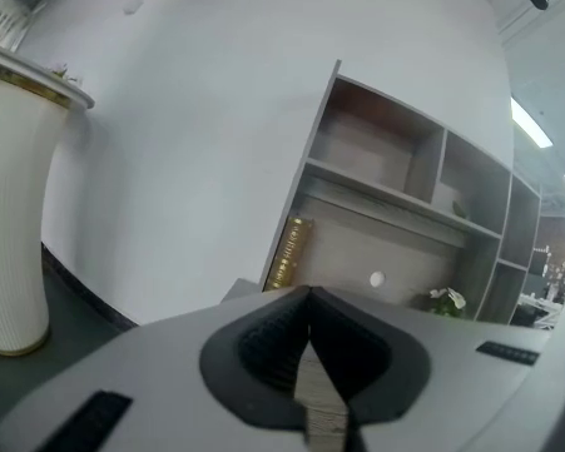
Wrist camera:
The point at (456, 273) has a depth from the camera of 0.48 m.
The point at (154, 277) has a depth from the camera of 0.55 m.
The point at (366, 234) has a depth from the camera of 0.49 m.
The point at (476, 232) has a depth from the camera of 0.38 m.
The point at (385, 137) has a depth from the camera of 0.45 m.
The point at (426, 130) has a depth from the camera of 0.36 m.
